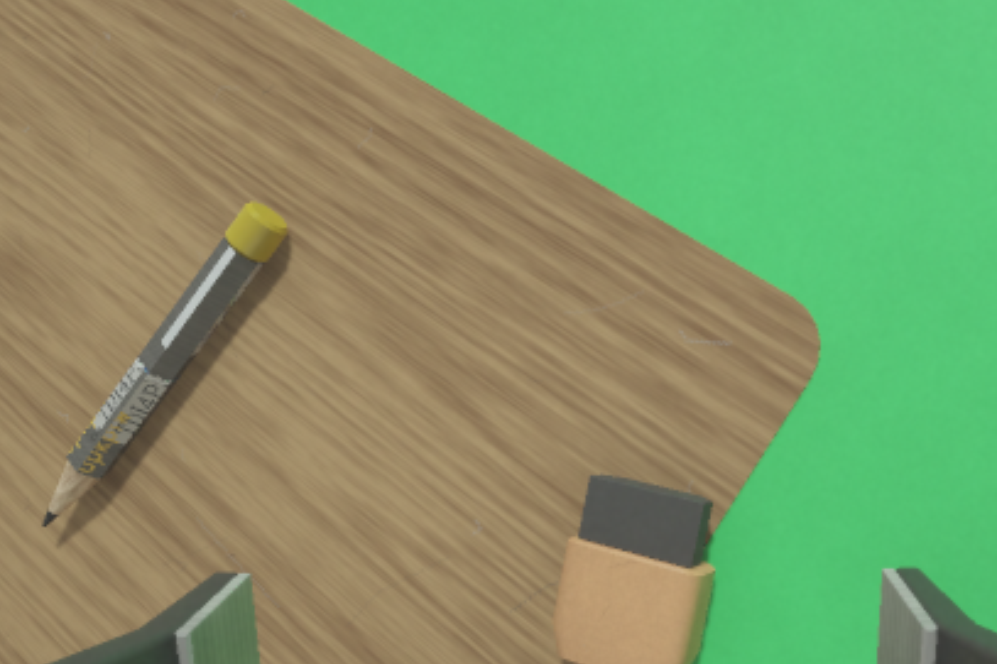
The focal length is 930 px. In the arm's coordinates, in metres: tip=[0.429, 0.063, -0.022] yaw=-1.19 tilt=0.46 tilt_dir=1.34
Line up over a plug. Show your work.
Plug: pixel (635, 581)
Spot straight below the gripper: (619, 604)
Offset right in the picture ≈ 0.003 m
Offset up in the picture ≈ 0.004 m
Picture right, in the arm's axes = (cos(yaw), sin(yaw)) = (cos(-1.19), sin(-1.19)) = (0.372, -0.928)
Picture up, in the arm's axes = (-sin(yaw), cos(yaw)) = (0.928, 0.372)
Move = offset right × picture right + offset up × picture up = 0.003 × (0.372, -0.928) + 0.004 × (0.928, 0.372) = (0.005, -0.001) m
Target = tip + move = (0.429, 0.063) + (0.005, -0.001) = (0.434, 0.062) m
Length of the move = √(0.005² + (-0.001)²) = 0.005 m
Lined up before moving (within 0.02 m)? 0.005 < 0.02, so yes
